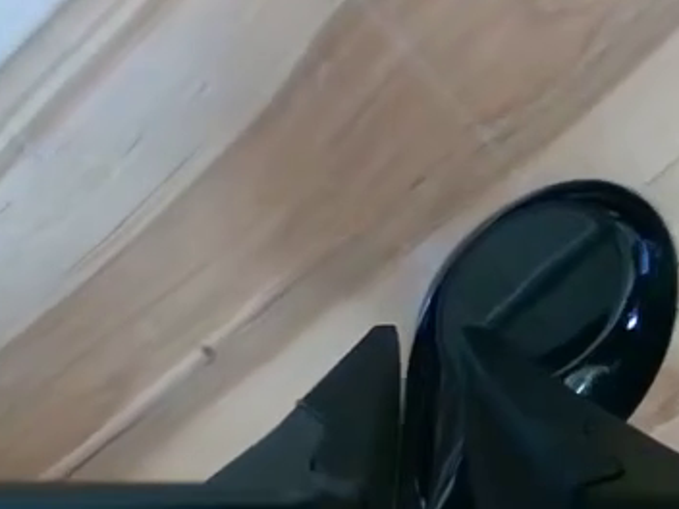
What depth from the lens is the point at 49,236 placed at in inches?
4.46

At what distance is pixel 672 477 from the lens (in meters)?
0.057

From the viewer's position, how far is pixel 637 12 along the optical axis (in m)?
0.106

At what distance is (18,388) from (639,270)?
0.121 m

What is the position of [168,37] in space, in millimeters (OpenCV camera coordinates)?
(-27, -35, 101)

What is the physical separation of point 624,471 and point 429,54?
74 mm

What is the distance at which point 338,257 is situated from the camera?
12.1cm

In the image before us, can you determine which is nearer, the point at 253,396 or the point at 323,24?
the point at 323,24

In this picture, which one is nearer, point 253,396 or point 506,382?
point 506,382

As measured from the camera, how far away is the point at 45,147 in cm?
10.7

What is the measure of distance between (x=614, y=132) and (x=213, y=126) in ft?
0.242

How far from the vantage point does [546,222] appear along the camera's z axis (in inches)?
4.29

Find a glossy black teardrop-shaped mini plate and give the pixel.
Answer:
(560,294)

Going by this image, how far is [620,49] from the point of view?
0.108 meters

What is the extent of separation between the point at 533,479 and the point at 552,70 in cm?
7.3

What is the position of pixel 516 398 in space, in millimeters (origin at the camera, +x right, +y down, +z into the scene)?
(22, 18, 76)

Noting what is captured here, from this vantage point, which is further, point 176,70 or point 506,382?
point 176,70

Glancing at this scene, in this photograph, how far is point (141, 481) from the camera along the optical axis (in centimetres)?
13.8
